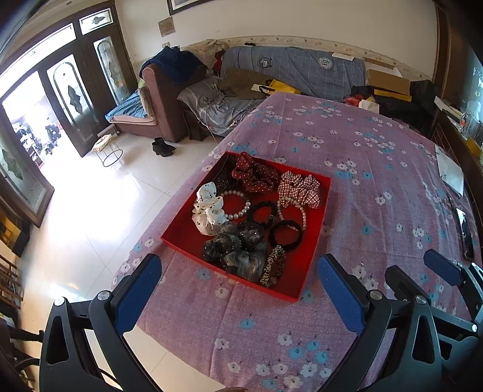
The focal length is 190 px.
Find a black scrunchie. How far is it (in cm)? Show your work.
Position in the image: (290, 223)
Edges: (270, 230), (301, 239)
Span in pixels = sqrt((301 - 270)^2 + (239 - 230)^2) = 32 px
Physical span: about 5.5 cm
Distance = focal length * physical span / span in pixels = 190 * 5.5 / 32 = 32.7 cm
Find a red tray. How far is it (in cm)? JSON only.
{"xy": [181, 236], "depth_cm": 31.6}
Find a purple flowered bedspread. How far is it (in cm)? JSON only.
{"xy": [388, 208], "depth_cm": 30.6}
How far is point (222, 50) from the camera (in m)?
1.560
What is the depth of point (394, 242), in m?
0.262
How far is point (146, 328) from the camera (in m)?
0.217
